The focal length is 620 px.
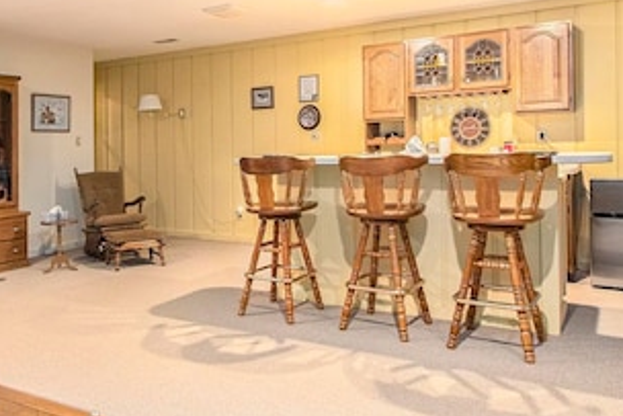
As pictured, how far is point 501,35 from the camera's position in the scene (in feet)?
18.0

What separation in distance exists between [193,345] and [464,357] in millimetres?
1474

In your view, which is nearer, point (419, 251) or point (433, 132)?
point (419, 251)

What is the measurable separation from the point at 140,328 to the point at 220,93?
4066 millimetres

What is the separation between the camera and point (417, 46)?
5.82 meters

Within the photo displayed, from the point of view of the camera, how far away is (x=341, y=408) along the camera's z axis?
9.46 ft

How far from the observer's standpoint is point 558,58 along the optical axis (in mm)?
5323

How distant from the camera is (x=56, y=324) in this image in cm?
402

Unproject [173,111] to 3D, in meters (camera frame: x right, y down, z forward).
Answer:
(-1.79, -1.24, 7.74)

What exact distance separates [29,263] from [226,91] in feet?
9.69

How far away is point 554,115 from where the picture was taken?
5651 mm

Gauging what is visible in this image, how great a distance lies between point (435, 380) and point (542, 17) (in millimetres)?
3719

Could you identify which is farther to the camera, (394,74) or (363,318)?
(394,74)

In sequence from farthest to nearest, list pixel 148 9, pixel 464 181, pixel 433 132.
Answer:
pixel 433 132
pixel 148 9
pixel 464 181

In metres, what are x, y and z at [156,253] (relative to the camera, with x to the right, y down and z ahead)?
(-1.61, 0.44, 6.38)

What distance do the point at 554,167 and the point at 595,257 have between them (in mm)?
1548

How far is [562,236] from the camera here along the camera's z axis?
3.91 meters

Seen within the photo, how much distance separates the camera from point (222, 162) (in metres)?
7.47

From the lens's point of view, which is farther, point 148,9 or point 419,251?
point 148,9

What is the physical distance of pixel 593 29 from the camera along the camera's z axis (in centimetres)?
540

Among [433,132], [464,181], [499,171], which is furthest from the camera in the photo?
[433,132]

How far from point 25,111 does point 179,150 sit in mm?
1996

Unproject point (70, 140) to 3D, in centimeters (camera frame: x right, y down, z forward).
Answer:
(-282, -79, 695)
